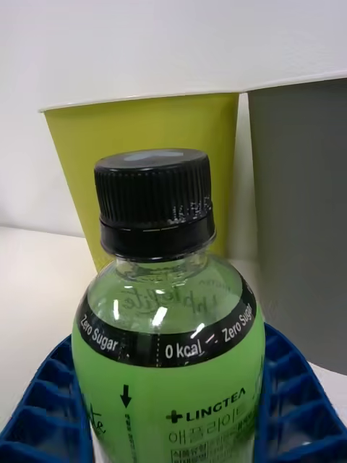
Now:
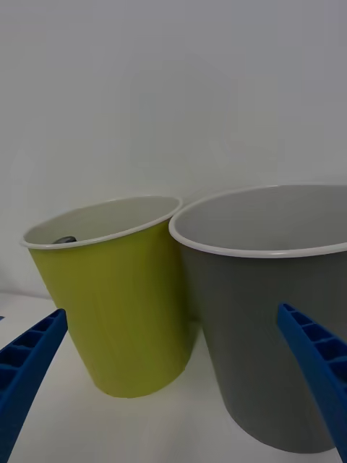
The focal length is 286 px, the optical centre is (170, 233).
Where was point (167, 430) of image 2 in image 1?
hidden
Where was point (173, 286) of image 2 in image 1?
[225, 192]
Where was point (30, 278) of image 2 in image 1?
[31, 209]
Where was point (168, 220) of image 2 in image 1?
[235, 96]
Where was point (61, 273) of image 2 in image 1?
[98, 147]
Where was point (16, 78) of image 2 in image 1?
out of view
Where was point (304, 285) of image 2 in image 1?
out of view
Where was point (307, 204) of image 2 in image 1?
out of view
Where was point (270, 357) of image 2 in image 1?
out of view
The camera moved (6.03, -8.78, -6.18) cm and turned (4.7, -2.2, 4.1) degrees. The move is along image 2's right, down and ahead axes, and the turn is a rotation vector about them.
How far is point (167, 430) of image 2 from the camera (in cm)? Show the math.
Match in image 1: hidden, so can't triangulate
Depth by eye ≈ 31.9 cm
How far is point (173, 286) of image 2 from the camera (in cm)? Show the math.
Match in image 1: (225, 192)
Lens distortion: small
Without the rotation = (225, 192) rotated by (-4.7, 2.2, -4.1) degrees = (234, 211)
Parallax in y = 211 − 286 = -75 px
Pixels from centre = 211 − 233 = -22 px
Depth = (focal length × move down − pixels from centre × move ahead) / parallax = (286 × (-8.78) − (-22) × (-6.18)) / (-75) = (-2511.08 − 135.96) / (-75) = -2647.04 / (-75) = 35.3 cm
